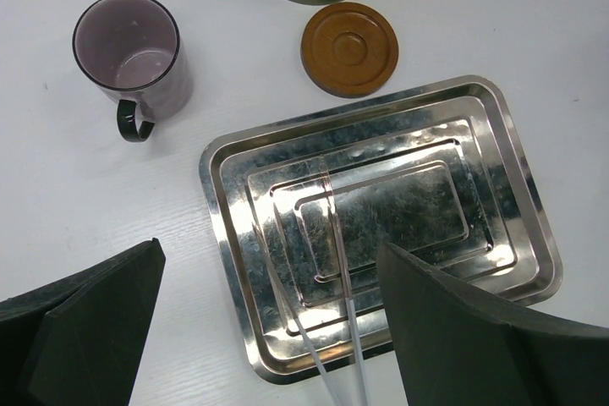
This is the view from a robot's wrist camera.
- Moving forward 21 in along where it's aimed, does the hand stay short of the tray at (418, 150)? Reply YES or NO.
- NO.
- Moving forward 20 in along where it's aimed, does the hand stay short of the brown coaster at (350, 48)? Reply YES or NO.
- NO.
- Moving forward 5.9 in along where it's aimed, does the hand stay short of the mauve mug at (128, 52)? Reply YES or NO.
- YES.
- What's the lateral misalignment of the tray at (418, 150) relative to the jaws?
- Right by 15.2 cm.
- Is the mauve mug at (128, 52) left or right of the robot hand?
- Left.
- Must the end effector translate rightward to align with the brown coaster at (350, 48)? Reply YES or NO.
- YES.
